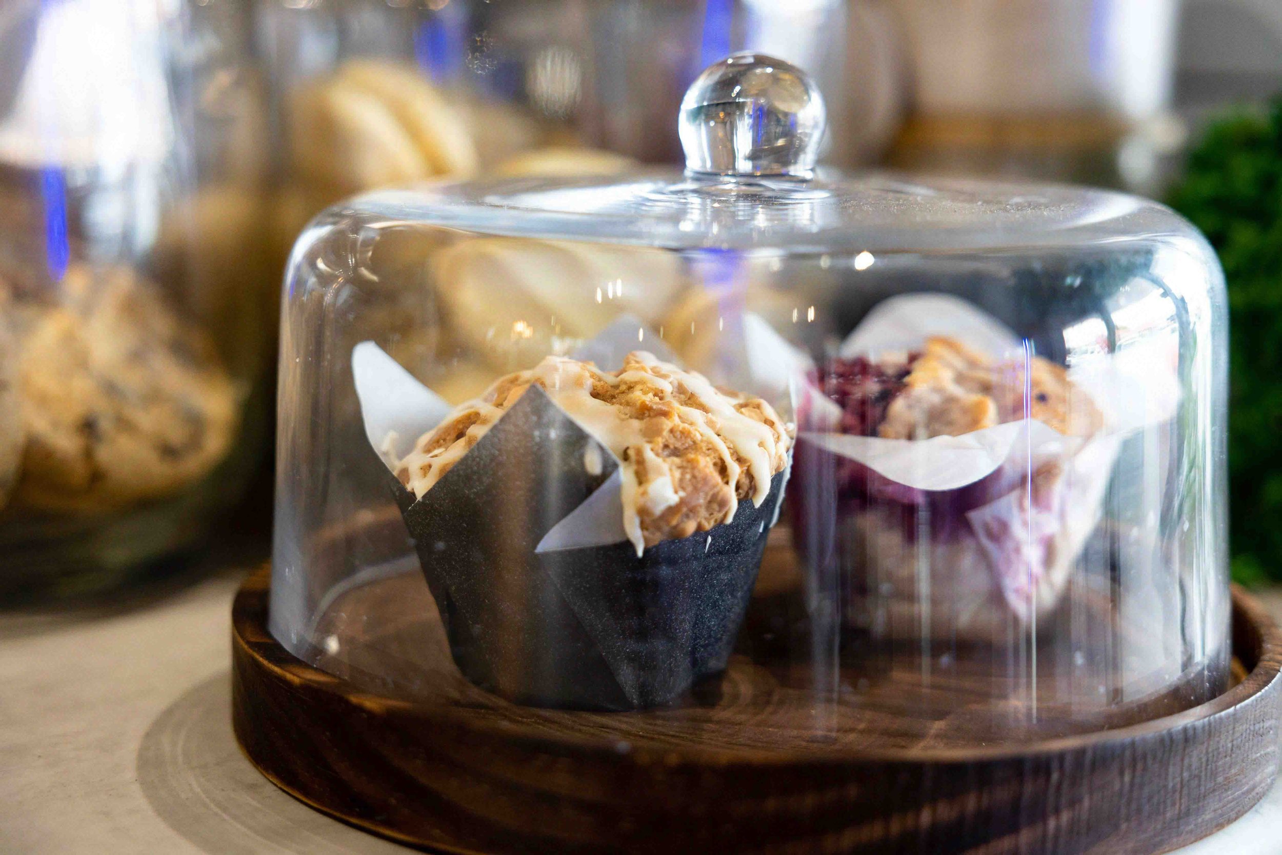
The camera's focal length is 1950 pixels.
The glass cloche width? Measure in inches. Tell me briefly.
Somewhere near 8.6 inches.

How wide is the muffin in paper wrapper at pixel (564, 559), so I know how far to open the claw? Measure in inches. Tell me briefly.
Probably around 3.3 inches.

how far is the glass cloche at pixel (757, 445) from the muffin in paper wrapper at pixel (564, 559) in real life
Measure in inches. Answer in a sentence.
I get 1.9 inches.

